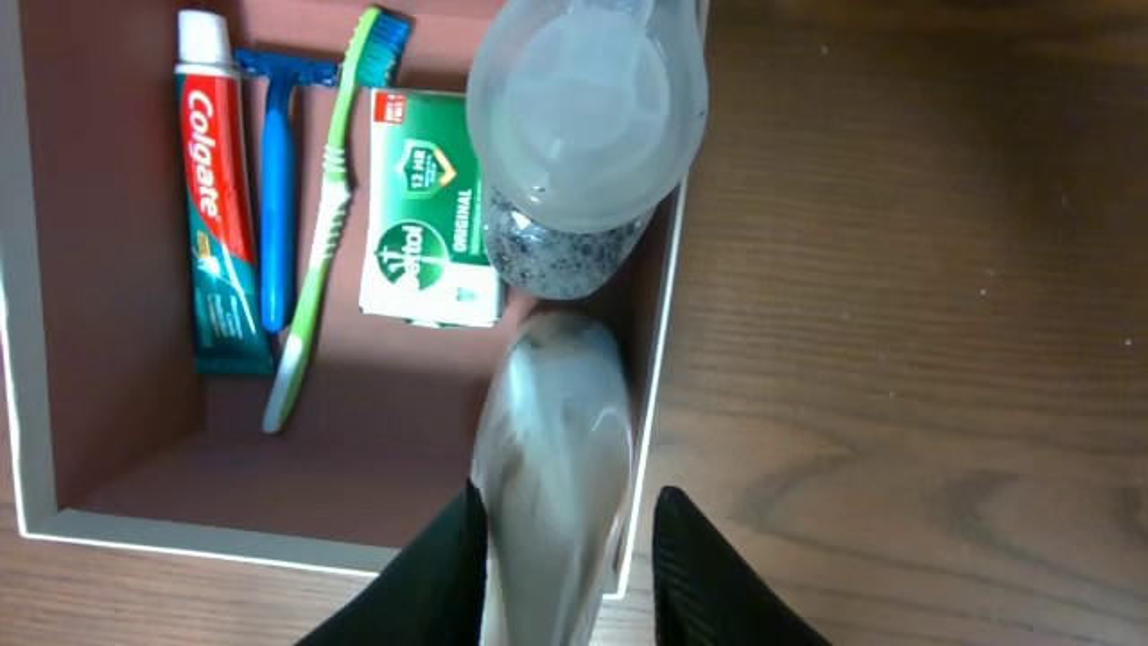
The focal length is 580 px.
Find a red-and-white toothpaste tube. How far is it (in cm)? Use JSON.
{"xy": [234, 350], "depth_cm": 25.2}
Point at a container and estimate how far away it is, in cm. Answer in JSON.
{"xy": [153, 472], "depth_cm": 22.2}
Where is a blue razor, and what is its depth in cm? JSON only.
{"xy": [289, 70], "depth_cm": 22.8}
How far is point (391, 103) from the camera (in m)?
0.215
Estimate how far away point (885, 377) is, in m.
0.261
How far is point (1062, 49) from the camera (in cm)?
23.3
